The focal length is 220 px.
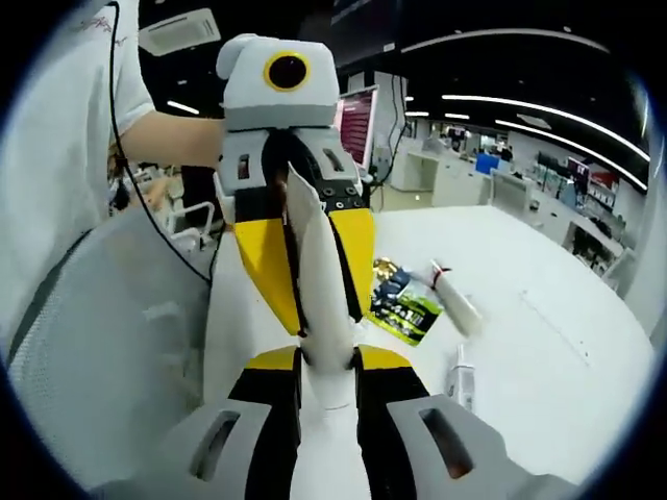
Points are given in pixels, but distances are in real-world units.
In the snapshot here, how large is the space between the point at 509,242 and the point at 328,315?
75.0cm

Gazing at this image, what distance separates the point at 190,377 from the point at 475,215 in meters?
0.991

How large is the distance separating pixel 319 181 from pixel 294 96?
62 mm

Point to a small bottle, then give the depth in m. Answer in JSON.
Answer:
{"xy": [462, 377], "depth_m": 0.187}

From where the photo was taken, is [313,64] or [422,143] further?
[422,143]

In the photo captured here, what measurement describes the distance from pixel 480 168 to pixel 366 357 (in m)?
2.872

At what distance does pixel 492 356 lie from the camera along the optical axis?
0.752 ft

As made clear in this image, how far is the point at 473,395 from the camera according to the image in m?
0.163

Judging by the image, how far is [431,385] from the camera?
0.210m

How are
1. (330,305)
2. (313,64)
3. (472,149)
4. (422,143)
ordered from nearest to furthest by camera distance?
(330,305) < (313,64) < (422,143) < (472,149)

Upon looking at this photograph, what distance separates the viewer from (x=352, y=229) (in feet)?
0.326

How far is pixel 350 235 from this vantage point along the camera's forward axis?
97 millimetres

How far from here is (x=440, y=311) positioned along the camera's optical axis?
0.315 meters

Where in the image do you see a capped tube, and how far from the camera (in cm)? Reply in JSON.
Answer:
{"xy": [451, 300], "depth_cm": 31.5}

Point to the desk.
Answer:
[542,344]

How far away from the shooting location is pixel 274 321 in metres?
0.308

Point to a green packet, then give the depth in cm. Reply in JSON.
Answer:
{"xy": [402, 302], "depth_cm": 33.8}

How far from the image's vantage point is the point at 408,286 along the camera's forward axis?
1.213 feet

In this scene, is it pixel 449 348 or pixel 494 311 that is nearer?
pixel 449 348

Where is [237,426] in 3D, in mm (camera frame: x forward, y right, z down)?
(45, -27, 51)

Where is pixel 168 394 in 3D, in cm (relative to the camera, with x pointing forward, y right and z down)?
(17.1, -19.5, 17.4)
